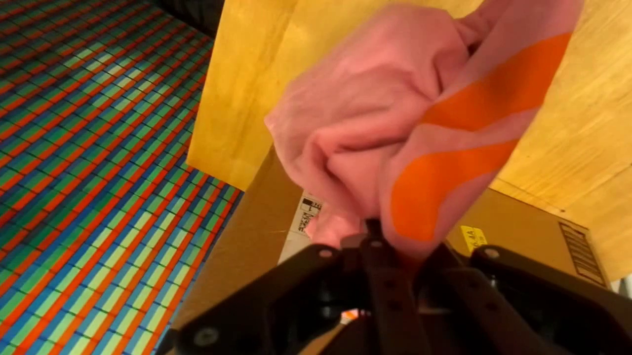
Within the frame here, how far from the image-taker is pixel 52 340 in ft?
1.898

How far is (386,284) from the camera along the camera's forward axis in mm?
97

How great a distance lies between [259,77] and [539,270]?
36.4cm

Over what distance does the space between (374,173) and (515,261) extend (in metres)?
0.059

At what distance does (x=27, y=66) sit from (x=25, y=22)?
17.2 cm

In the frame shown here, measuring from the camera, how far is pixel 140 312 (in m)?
0.656

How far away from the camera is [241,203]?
31.4cm

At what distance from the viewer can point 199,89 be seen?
1.049 meters

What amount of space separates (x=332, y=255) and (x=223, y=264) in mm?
173

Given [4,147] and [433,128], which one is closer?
[433,128]

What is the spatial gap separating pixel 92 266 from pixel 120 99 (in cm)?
45.0

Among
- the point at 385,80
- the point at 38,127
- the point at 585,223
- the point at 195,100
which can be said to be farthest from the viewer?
the point at 195,100

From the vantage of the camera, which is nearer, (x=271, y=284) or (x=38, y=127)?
(x=271, y=284)

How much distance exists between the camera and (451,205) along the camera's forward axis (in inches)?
4.93

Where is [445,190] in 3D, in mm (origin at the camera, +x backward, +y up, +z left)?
(-125, -4, -44)

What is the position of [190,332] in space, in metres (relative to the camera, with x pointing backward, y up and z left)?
(-0.085, -0.036, 0.030)

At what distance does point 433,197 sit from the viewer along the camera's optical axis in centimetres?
12.5

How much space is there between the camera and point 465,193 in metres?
0.125

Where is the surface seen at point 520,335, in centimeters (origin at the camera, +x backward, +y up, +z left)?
(-7.7, -3.3, -4.3)

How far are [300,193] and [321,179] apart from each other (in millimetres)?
173

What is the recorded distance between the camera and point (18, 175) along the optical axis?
27.85 inches

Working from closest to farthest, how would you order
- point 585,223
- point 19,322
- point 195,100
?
point 585,223
point 19,322
point 195,100

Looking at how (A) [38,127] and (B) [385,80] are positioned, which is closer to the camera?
(B) [385,80]
